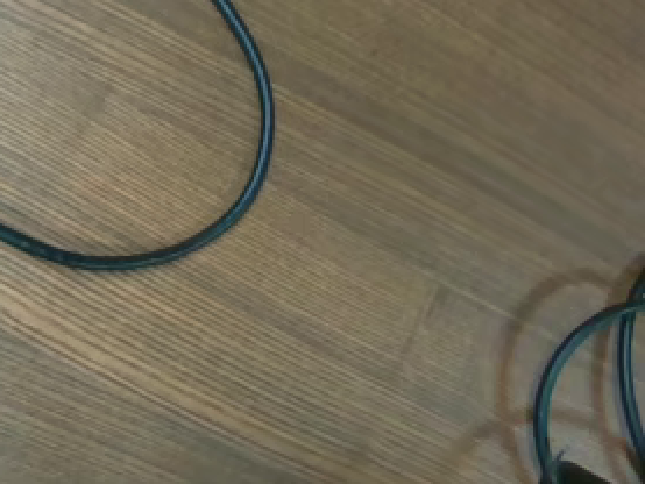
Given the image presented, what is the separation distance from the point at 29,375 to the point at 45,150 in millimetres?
85

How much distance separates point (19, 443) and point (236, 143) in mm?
143

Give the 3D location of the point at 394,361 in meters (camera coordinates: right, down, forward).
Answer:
(0.029, 0.051, 0.333)

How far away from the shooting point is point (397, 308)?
33.5 cm

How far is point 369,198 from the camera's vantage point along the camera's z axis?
33.1 cm

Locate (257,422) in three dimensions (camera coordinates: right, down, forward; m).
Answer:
(-0.027, 0.072, 0.304)

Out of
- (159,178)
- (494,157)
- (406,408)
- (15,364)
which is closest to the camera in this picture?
(15,364)

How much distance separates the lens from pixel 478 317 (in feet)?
1.154

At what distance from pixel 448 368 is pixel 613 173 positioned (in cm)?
12.9

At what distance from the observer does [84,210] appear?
27.8cm

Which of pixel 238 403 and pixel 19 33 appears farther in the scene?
pixel 238 403

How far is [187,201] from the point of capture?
29.6 centimetres

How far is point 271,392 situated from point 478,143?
0.480 ft

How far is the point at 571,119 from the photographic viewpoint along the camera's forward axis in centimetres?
37.9

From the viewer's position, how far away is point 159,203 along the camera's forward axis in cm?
29.1

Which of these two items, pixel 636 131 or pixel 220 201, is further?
pixel 636 131

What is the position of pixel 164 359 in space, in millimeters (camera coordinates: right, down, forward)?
(-62, 46, 289)

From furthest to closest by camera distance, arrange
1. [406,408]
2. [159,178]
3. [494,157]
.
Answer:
1. [494,157]
2. [406,408]
3. [159,178]

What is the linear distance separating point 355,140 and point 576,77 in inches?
4.80

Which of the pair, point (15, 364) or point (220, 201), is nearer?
point (15, 364)

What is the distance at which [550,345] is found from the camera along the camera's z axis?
0.368 metres

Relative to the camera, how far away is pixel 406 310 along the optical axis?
33.6 centimetres

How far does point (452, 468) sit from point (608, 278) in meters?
0.119
